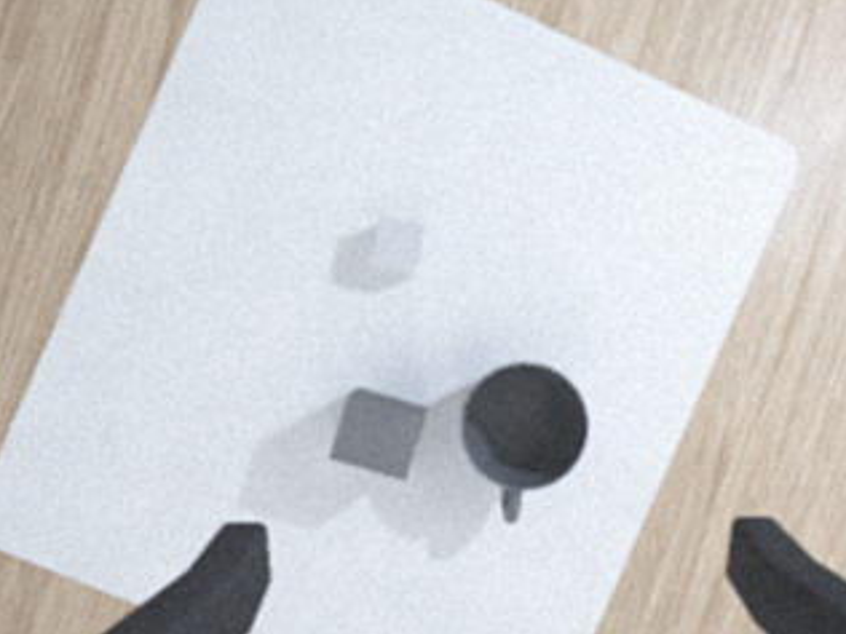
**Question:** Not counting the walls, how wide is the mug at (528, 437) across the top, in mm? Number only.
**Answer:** 80

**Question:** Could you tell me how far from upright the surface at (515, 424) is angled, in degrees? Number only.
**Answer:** 90

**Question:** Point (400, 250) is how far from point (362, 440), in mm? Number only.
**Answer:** 129

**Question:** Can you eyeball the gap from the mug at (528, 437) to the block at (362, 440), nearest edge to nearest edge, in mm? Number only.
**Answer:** 22

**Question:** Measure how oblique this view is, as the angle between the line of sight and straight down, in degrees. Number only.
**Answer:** 2

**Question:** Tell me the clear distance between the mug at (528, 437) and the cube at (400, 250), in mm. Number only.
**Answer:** 82

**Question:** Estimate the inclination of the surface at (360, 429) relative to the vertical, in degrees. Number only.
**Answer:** 90

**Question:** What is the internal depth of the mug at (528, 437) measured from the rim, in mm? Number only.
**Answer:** 64

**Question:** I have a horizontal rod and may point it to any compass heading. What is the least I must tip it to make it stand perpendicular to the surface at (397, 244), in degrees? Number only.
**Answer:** 90

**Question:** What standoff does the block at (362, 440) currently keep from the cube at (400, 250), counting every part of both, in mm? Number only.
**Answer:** 85

